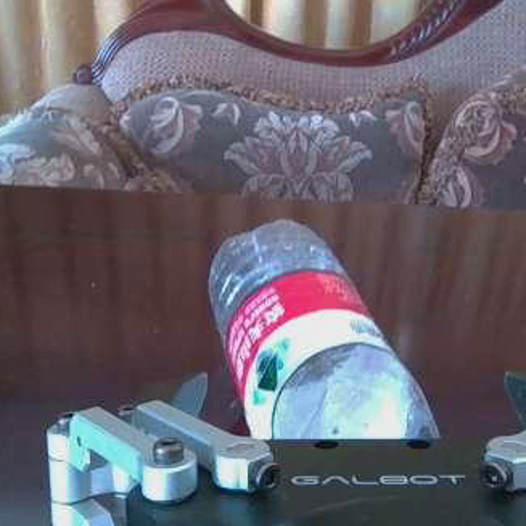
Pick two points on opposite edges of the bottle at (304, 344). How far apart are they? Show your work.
Physical size ≈ 5.9 cm
Edges: (230, 369), (373, 323)
Size in the image = sqrt((373 - 230)^2 + (369 - 323)^2) = 150 px
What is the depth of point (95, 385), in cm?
28.5
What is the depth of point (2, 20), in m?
1.991
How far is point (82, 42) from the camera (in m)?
2.057
